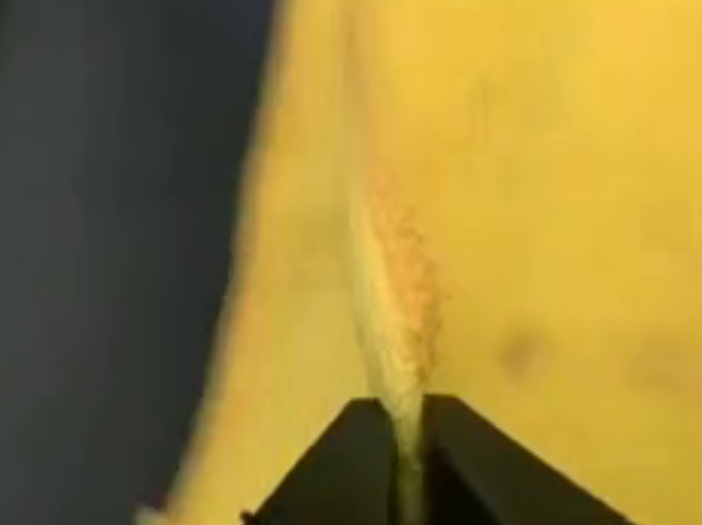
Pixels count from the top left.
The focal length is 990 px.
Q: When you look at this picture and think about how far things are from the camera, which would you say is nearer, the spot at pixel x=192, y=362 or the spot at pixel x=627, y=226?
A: The spot at pixel x=627, y=226
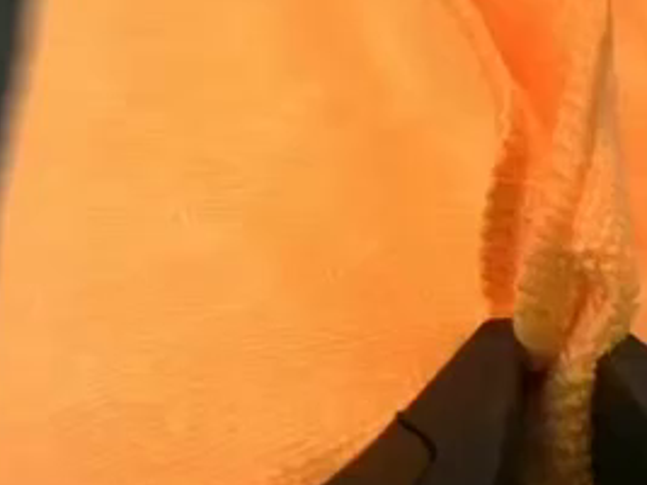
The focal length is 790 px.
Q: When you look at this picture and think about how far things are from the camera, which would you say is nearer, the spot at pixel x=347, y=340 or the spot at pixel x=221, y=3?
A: The spot at pixel x=347, y=340
